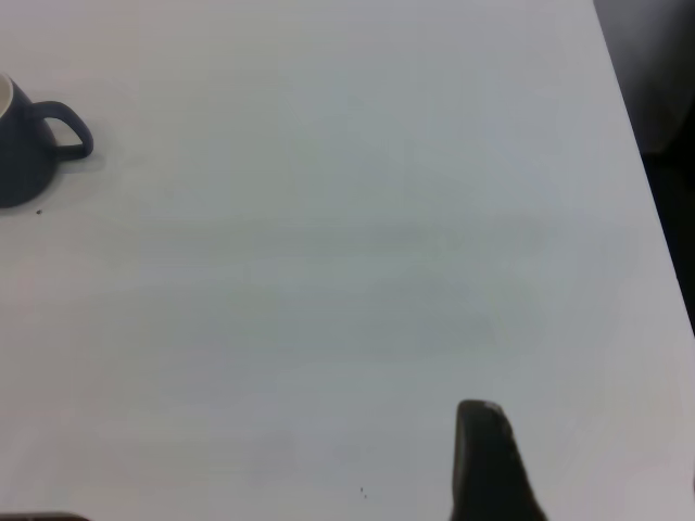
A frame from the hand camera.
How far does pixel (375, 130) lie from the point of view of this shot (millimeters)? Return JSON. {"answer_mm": 602}
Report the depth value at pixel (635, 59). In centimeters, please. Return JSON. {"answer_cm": 101}
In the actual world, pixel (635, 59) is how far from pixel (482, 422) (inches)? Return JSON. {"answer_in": 41}
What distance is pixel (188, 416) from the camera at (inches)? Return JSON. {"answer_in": 19}
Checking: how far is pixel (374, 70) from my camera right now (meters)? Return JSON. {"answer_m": 0.64}
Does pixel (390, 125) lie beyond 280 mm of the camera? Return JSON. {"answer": true}
